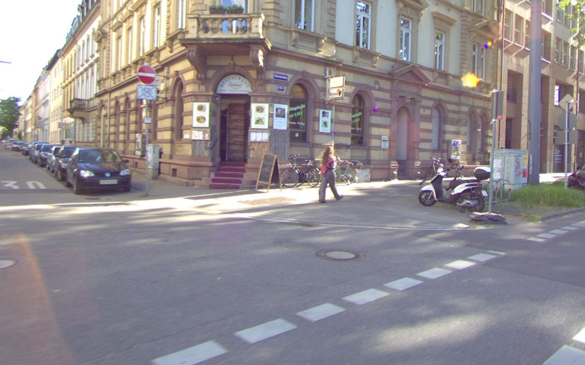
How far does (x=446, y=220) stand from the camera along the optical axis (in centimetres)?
942

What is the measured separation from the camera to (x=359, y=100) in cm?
2114

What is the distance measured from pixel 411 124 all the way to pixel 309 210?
40.8 feet

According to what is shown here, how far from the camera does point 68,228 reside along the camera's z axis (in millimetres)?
7425

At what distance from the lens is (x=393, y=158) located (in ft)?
64.5

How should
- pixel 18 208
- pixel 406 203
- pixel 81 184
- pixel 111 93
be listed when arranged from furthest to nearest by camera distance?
pixel 111 93 → pixel 81 184 → pixel 406 203 → pixel 18 208

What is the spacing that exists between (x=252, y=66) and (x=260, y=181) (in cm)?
402

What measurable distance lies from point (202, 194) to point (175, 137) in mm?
5058

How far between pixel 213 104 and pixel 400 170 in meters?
10.3

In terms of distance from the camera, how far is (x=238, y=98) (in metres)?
17.0

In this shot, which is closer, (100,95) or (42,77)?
(100,95)

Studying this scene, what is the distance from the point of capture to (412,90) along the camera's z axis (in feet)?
66.3

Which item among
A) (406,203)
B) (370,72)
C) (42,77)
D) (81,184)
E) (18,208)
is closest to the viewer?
(18,208)

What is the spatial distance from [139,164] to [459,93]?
18.0 meters

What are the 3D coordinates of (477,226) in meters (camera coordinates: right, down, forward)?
(3.91, 0.88, 8.86)

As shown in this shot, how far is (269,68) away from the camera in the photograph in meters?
14.7

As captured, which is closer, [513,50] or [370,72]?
[370,72]

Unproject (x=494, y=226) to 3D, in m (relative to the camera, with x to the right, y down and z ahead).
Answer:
(4.24, 0.88, 8.82)

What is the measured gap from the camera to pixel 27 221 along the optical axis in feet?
25.6

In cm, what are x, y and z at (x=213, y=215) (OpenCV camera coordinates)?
(-176, 70, 930)

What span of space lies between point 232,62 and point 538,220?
1065 cm

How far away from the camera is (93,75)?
104 ft

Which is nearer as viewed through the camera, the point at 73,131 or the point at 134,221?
the point at 134,221
